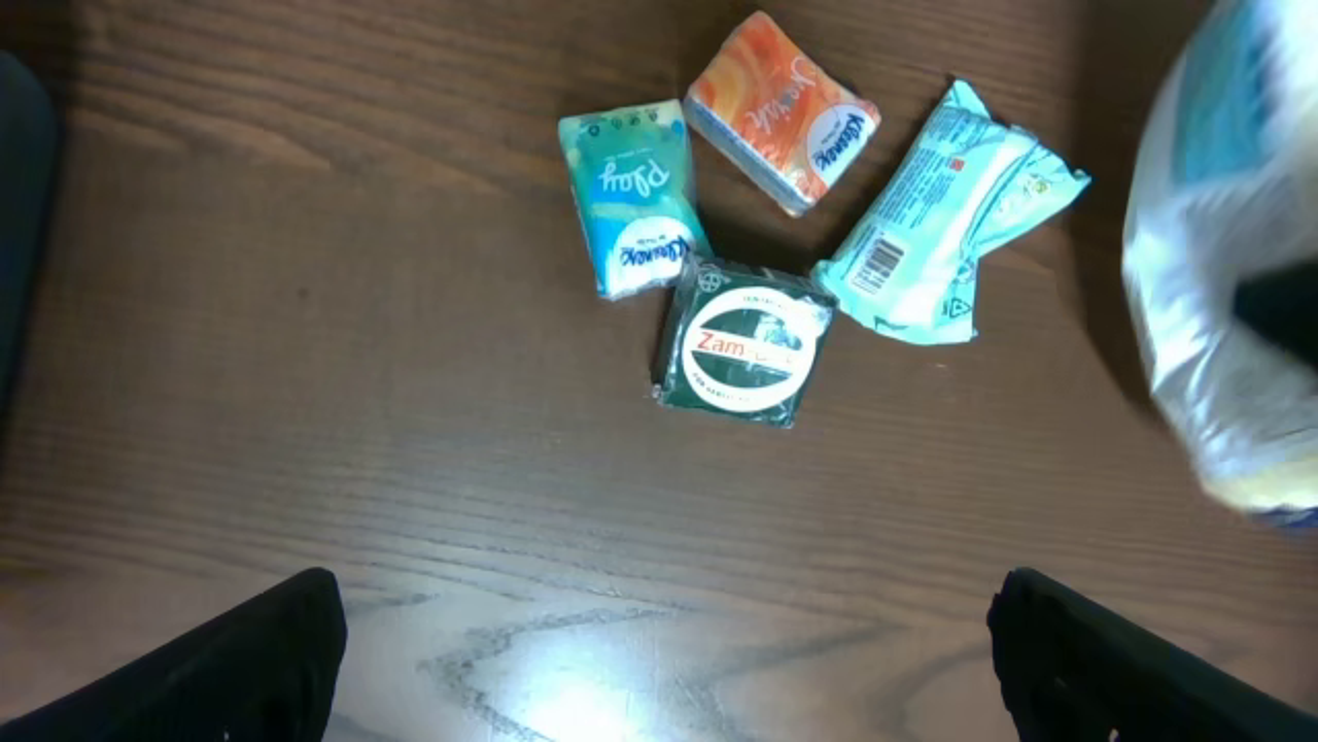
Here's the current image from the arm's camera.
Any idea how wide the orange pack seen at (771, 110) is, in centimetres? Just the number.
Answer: 7.3
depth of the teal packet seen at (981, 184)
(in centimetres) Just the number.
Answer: 28.9
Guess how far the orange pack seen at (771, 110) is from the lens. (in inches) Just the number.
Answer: 11.1
